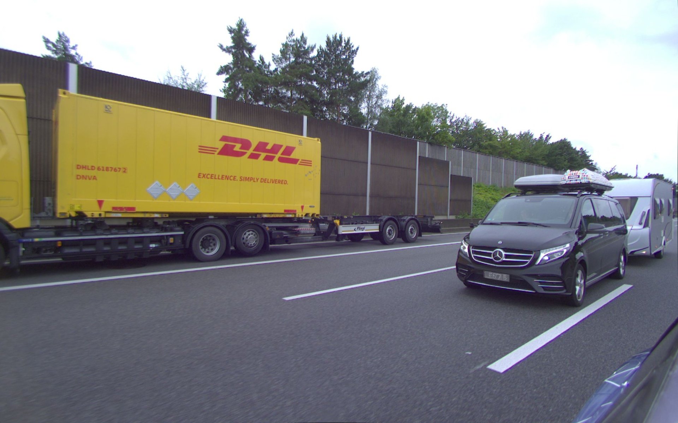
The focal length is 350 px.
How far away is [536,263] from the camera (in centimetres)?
554

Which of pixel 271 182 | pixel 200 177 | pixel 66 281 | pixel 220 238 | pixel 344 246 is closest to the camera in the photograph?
pixel 66 281

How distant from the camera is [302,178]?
12062 mm

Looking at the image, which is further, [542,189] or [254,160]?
[254,160]

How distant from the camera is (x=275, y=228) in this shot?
11.8 meters

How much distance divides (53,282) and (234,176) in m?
4.94

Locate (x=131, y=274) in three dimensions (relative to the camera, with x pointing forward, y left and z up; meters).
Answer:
(7.90, 4.57, -1.44)

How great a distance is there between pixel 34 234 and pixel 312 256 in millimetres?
6946

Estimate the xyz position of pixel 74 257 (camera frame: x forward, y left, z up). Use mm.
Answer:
(7863, 5837, -1078)

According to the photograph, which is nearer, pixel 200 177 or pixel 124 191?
pixel 124 191

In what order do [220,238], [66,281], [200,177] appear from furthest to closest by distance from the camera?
[220,238] > [200,177] > [66,281]

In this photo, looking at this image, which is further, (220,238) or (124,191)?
(220,238)

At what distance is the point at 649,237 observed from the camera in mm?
9441

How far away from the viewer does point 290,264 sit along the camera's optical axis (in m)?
9.42

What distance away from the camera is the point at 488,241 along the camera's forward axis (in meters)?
6.19

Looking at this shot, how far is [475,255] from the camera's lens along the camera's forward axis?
20.6 feet

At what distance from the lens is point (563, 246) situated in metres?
5.59

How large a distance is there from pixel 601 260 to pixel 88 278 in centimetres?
1010

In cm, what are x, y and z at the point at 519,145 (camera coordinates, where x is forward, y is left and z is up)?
(6051, -3204, 1029)

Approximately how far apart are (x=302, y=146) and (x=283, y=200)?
1940mm

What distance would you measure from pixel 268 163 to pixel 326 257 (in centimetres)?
344

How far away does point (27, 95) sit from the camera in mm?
7550

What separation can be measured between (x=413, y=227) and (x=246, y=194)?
337 inches
